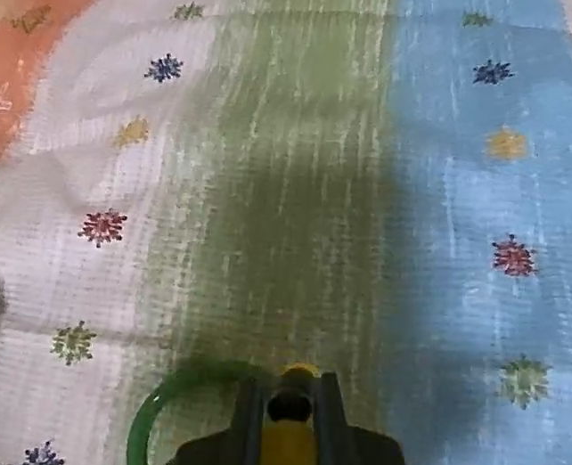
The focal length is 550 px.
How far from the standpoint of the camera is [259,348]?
0.219 meters

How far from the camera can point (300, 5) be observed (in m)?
0.334

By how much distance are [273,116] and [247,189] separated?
0.157ft

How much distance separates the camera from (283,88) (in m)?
0.294

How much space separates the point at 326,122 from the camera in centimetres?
27.7

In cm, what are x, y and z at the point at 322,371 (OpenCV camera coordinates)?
(1.4, 5.4, 21.0)

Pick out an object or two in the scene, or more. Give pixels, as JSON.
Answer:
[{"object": "yellow-and-black bead bracelet", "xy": [288, 444]}]

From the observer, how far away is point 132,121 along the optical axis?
0.295 m

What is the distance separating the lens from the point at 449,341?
21.0 cm

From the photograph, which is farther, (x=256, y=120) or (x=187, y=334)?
(x=256, y=120)

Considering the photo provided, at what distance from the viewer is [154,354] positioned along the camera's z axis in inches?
8.71

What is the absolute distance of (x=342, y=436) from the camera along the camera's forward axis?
0.311 ft

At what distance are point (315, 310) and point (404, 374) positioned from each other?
0.046 m

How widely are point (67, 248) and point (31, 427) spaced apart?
89 millimetres

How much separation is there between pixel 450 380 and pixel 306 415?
106mm

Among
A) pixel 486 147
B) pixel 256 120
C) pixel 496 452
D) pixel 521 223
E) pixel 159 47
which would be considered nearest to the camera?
pixel 496 452

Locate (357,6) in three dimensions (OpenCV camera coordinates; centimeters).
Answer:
(4.5, -14.5, 32.8)

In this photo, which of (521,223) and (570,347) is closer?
(570,347)
